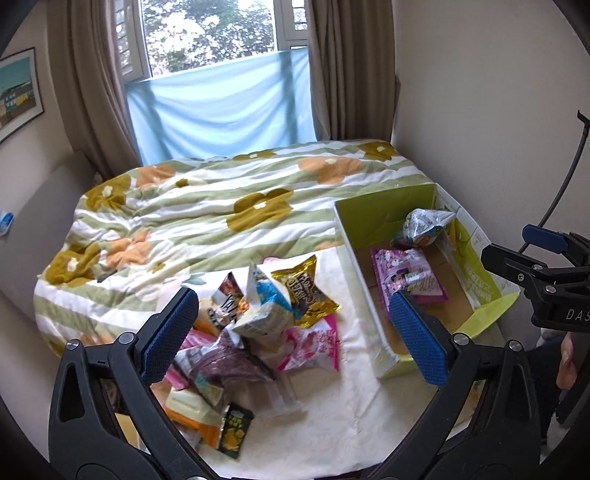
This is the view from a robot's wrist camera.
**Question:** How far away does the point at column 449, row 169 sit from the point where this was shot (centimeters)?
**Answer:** 93.1

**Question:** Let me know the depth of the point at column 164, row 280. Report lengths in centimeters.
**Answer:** 68.3

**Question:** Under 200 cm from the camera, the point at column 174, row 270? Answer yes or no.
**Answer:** Yes.

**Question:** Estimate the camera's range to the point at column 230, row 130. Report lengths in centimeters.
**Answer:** 139.5

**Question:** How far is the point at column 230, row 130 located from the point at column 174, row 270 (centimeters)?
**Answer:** 105.6

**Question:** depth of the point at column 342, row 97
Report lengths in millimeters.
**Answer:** 1216

